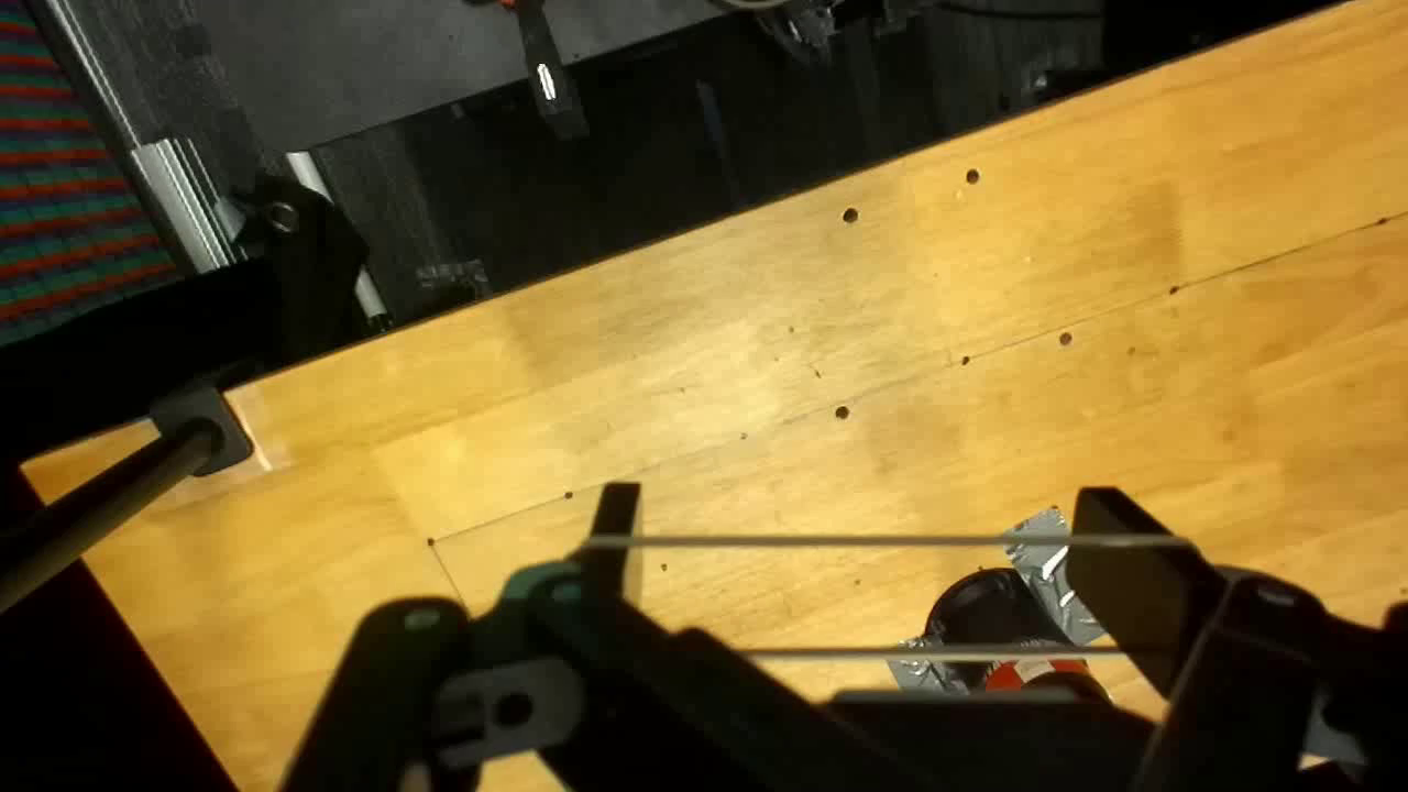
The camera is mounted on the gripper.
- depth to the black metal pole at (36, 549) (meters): 0.35
